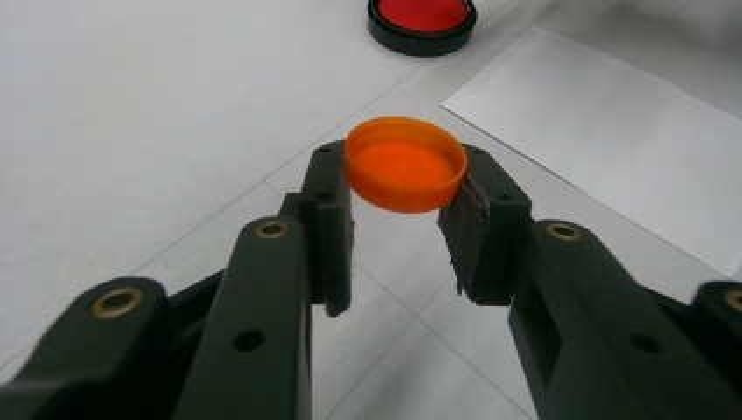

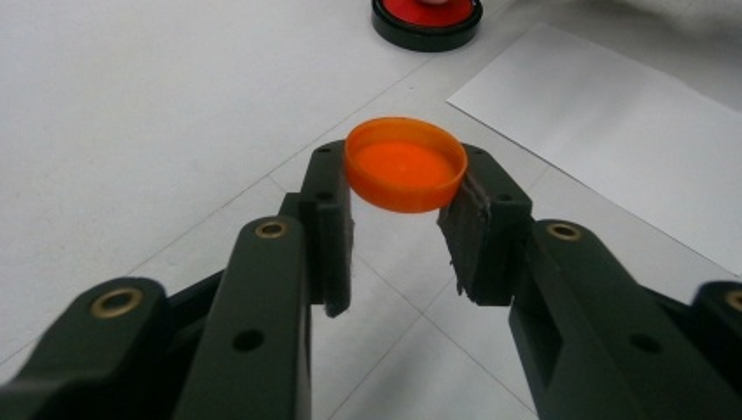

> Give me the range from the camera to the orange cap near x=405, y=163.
It's roughly 10.2 cm from the lens.
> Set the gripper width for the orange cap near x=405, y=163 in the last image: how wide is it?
It's about 3.1 cm across.
